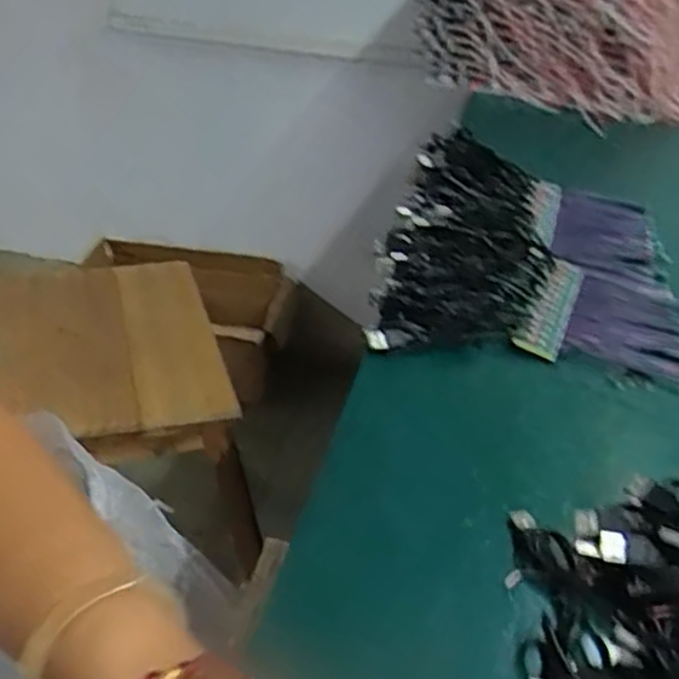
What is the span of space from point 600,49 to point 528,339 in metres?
0.650

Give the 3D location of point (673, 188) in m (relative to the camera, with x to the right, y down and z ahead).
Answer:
(0.500, -0.223, 1.186)

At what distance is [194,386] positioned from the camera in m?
0.873

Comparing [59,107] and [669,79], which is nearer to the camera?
[669,79]

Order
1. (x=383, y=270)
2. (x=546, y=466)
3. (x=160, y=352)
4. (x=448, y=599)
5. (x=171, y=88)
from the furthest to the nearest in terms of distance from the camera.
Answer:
(x=171, y=88) > (x=160, y=352) > (x=383, y=270) > (x=546, y=466) > (x=448, y=599)

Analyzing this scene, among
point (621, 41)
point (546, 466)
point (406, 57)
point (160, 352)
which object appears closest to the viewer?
point (546, 466)

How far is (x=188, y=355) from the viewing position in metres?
0.911

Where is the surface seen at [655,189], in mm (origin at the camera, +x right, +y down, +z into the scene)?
(479, -224, 1199)

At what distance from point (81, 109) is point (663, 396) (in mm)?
1502

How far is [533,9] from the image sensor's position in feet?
3.551

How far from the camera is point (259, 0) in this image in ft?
4.506

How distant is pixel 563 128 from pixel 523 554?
83.1 centimetres

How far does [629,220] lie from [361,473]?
48.6 cm

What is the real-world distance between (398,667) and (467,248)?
1.175 ft

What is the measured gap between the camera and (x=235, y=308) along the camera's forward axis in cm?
160.9

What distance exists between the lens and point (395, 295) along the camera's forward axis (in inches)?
23.34

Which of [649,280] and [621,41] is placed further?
[621,41]

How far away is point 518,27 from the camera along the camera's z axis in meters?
1.104

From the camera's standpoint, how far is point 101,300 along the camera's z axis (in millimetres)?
1000

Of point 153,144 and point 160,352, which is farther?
point 153,144

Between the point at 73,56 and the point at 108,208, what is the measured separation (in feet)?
1.082

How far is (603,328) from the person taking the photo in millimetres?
633

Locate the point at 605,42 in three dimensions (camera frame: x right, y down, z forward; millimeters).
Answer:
(356, -393, 1075)
